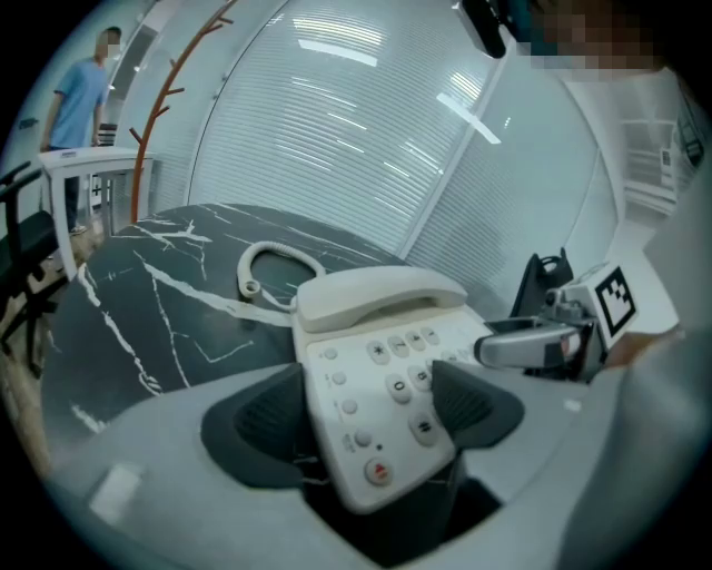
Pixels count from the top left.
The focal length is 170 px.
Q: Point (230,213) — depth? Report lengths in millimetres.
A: 306
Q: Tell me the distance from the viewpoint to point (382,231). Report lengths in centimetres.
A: 70
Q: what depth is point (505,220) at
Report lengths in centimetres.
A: 66
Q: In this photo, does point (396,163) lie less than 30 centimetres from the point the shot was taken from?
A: no
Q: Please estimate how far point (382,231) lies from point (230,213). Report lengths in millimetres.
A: 553
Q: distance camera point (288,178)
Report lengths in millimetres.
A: 580
